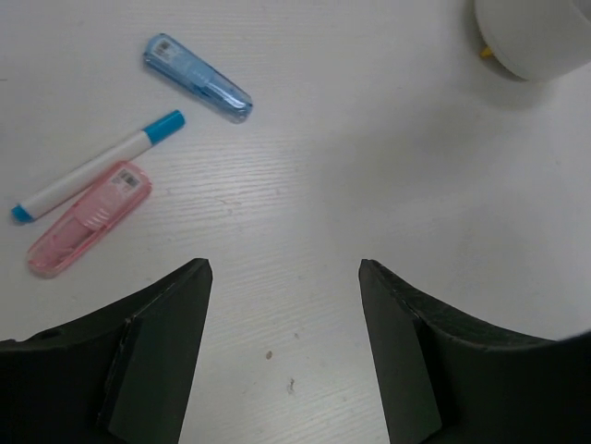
Are the gripper fingertips closer than 0.066 m to the blue cap seen at x=171, y=122? (Y/N) -> N
Tell me the along-axis distance from the gripper's tips to the white container seen at x=538, y=37. -> 0.278 m
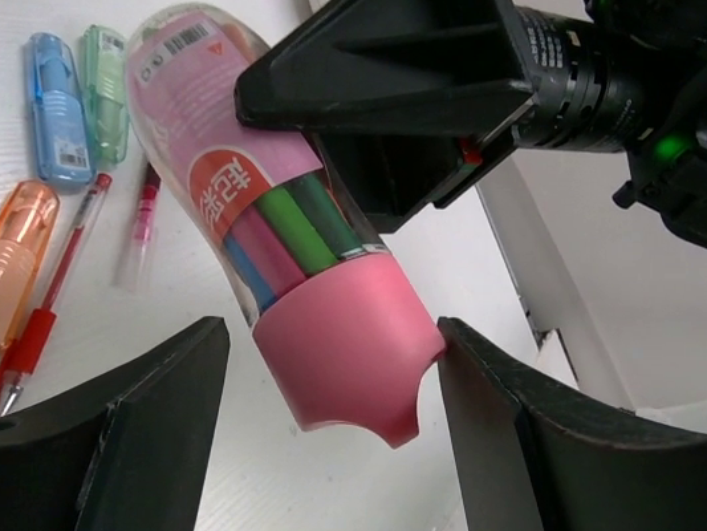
Are the gripper fingertips closer than 0.2 m to the red pen seen at x=17, y=365? (Y/N) -> Y
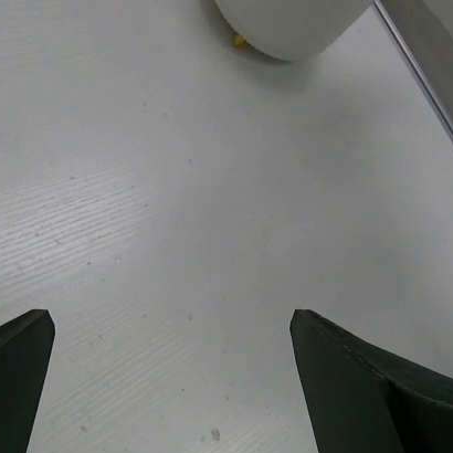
Are the gripper fingertips closer than 0.69 m to the white container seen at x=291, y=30? (Y/N) -> Y
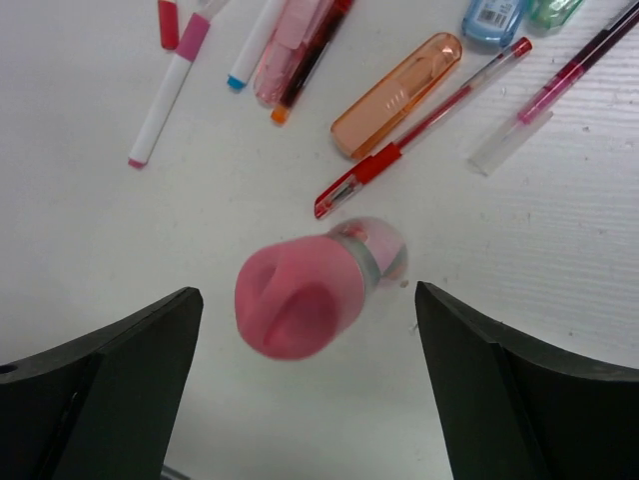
Are the gripper fingertips closer than 0.1 m to the blue cap seen at x=236, y=84? (Y/N) -> N
